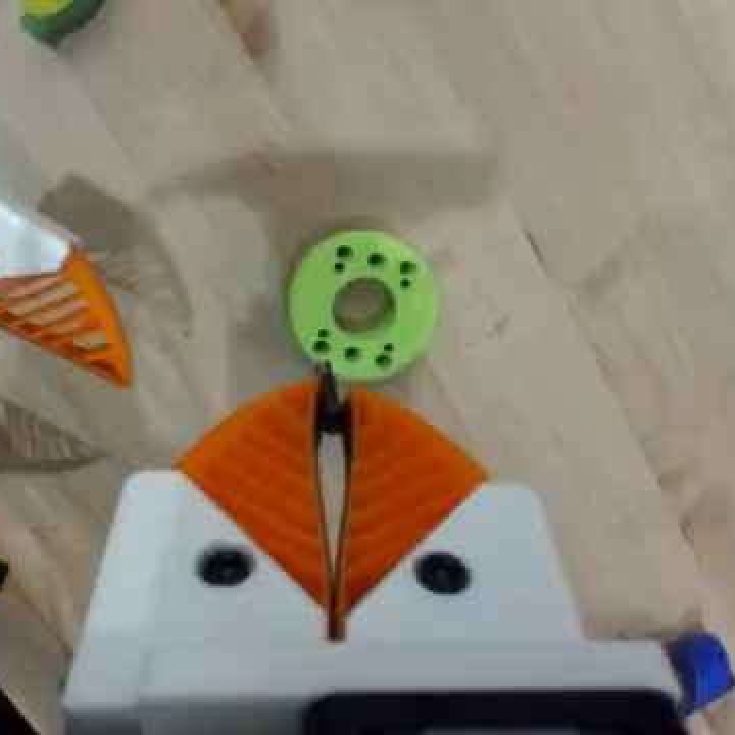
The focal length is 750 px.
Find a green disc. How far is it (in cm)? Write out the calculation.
Position in the image: (362, 307)
Endpoints: (300, 262), (426, 346)
Apparent size = √((426 − 300)² + (346 − 262)²) = 151 px
Real size ≈ 9.1 cm
Depth = focal length × real size ÷ apparent size = 750 × 9.1 ÷ 151 = 45.2 cm
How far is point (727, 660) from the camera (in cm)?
50.9
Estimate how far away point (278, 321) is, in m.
0.457
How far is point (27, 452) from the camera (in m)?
0.465
